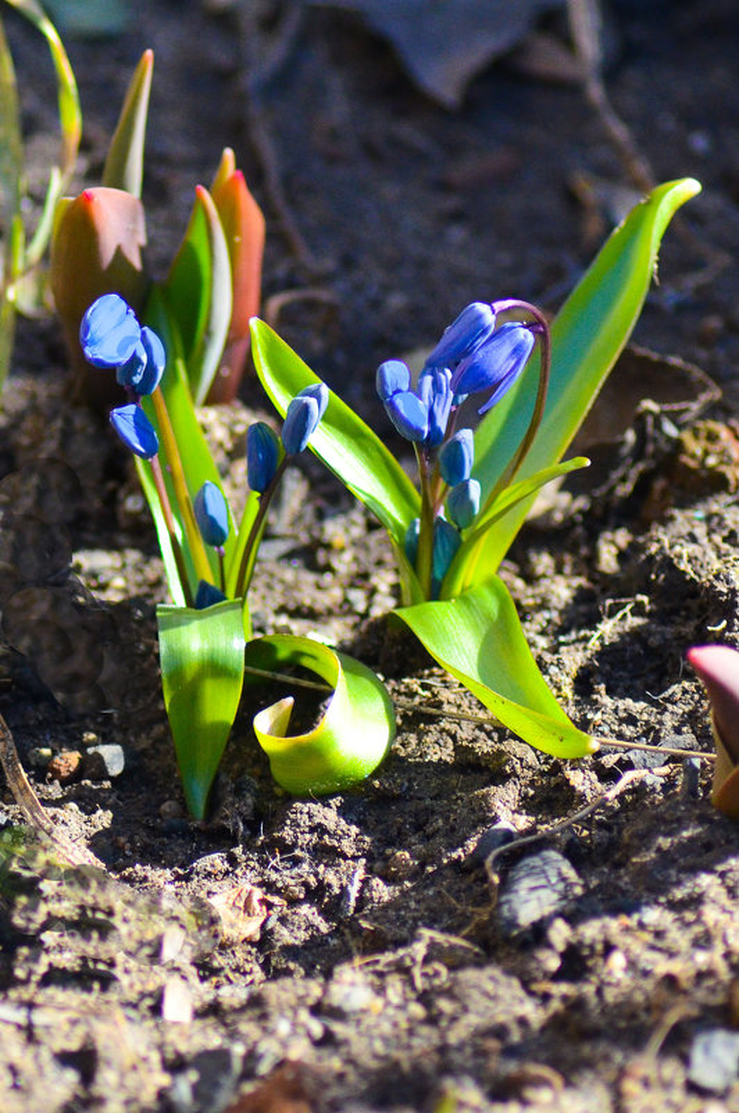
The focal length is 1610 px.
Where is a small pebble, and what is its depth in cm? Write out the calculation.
Position in the image: (536, 891)
Edges: (499, 924), (568, 862)
Size in pixels = √((568 − 499)² + (924 − 862)²) = 93 px
Actual size ≈ 1.5 cm
Distance from the camera = focal length × actual size / size in pixels = 1610 × 1.5 / 93 = 26.0 cm
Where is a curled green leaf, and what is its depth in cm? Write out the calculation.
Position in the image: (202, 689)
Edges: (196, 817), (207, 609)
Size in pixels = √((207 − 196)² + (817 − 609)²) = 208 px
Actual size ≈ 3.6 cm
Distance from the camera = focal length × actual size / size in pixels = 1610 × 3.6 / 208 = 27.9 cm
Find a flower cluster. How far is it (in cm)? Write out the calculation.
Position in the image: (438, 410)
Edges: (432, 594), (477, 302)
Size in pixels = √((477 − 432)² + (594 − 302)²) = 295 px
Actual size ≈ 5.0 cm
Distance from the camera = focal length × actual size / size in pixels = 1610 × 5.0 / 295 = 27.3 cm
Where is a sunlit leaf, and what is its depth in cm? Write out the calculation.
Position in the image: (577, 356)
Edges: (482, 562), (685, 178)
Size in pixels = √((685 − 482)² + (562 − 178)²) = 434 px
Actual size ≈ 8.2 cm
Distance from the camera = focal length × actual size / size in pixels = 1610 × 8.2 / 434 = 30.4 cm
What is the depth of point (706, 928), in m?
0.24
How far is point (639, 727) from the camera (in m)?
0.29
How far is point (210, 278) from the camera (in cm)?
31.7
